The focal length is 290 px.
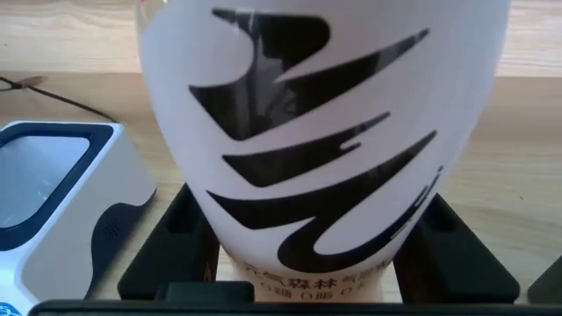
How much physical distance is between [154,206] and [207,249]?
0.17m

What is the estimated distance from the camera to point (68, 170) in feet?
0.57

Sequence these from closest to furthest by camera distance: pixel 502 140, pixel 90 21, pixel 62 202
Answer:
pixel 62 202 < pixel 502 140 < pixel 90 21

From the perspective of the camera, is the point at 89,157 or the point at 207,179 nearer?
the point at 207,179

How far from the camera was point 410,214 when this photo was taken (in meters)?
0.07

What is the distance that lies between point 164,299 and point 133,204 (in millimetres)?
164

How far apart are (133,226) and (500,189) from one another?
11.12 inches

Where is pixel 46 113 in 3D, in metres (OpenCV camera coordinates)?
(-0.291, -0.059, 0.353)

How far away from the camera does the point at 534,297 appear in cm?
15.0

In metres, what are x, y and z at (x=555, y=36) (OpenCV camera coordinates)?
(0.317, -0.144, 0.327)

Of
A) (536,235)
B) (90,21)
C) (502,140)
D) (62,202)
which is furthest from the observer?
(90,21)

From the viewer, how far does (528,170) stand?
23.9cm

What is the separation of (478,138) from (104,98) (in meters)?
0.44

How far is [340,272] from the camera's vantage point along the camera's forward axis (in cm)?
7.7

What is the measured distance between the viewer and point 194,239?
0.08 metres

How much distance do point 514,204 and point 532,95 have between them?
198 millimetres

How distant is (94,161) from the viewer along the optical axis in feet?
0.56

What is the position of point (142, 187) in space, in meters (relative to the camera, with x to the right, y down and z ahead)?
(-0.103, 0.020, 0.215)

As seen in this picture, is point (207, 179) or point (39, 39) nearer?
point (207, 179)

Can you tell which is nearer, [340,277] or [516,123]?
[340,277]

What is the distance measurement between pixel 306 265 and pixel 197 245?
30 millimetres

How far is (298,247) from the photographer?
0.07 meters

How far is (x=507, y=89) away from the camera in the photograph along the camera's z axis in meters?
0.34
